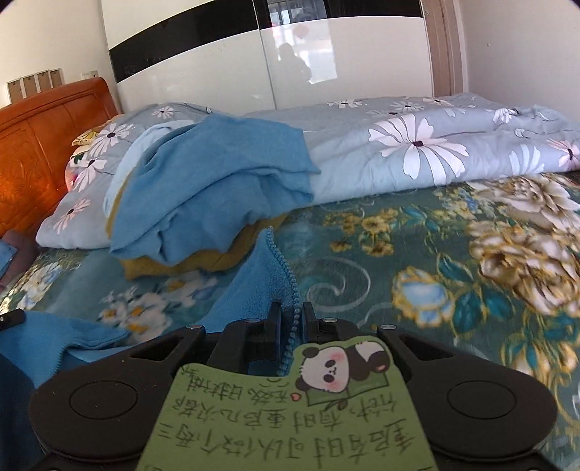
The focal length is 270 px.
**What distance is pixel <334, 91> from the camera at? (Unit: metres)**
The image puts pixel <334, 91> at a depth of 1.47m.

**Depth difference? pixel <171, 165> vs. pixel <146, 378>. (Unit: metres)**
Depth-wise, pixel <171, 165> exceeds pixel <146, 378> by 0.27m.

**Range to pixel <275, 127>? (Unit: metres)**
In this image, the depth of pixel <275, 127> is roughly 0.38m.

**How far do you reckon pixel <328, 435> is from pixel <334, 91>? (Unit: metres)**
Taking depth into account, pixel <328, 435> and pixel <334, 91> are 1.73m apart.

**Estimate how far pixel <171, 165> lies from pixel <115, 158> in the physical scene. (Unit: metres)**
The direct distance between pixel <115, 158> and pixel <171, 165> works out to 0.71m.

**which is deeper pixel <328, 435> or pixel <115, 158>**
Of pixel <328, 435> and pixel <115, 158>, the one with the larger depth is pixel <115, 158>.

